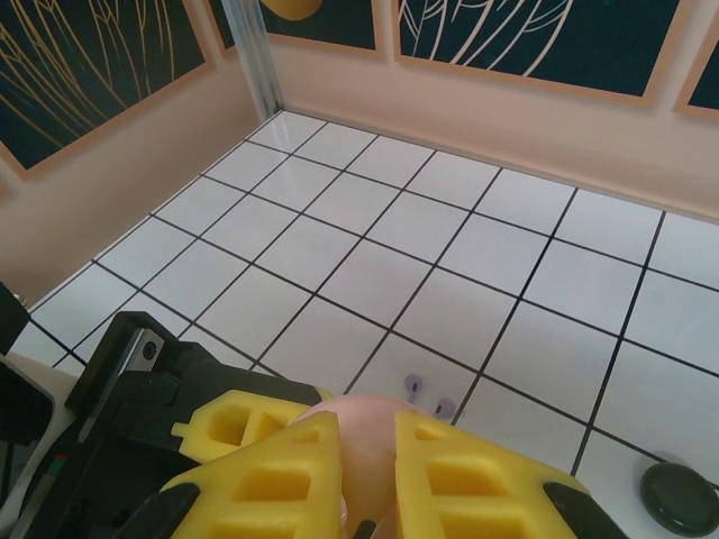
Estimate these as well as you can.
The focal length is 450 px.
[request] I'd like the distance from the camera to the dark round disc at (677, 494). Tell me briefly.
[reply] Estimated at 0.318 m.
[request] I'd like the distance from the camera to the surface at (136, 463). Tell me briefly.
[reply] Estimated at 0.126 m.
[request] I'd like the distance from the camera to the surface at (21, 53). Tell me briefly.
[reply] Estimated at 0.507 m.
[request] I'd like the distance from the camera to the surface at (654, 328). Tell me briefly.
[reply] Estimated at 0.425 m.
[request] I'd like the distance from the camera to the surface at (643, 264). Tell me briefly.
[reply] Estimated at 0.475 m.
